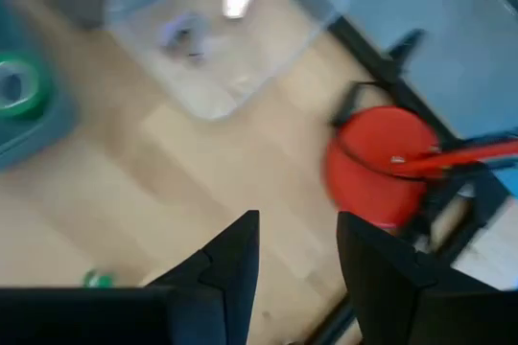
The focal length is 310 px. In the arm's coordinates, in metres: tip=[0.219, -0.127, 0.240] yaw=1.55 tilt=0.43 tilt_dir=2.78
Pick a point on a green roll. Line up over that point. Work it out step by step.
Green roll: at (10, 82)
Going straight down, the gripper lands at: (248, 196)
Offset right in the image: about -0.240 m
Offset up in the image: about 0.115 m
Image right, in the arm's axes = (cos(yaw), sin(yaw)) = (cos(1.55), sin(1.55)) = (0.021, 1.000)
Image up, in the arm's axes = (-sin(yaw), cos(yaw)) = (-1.000, 0.021)
Move = offset right * image right + offset up * image up = -0.240 * (0.021, 1.000) + 0.115 * (-1.000, 0.021) = (-0.120, -0.238) m
Goal = tip + move = (0.219, -0.127) + (-0.120, -0.238) = (0.099, -0.365) m
Length of the move = sqrt((-0.120)^2 + (-0.238)^2) = 0.267 m
Already lined up (within 0.02 m)? 0.267 >= 0.02, so no
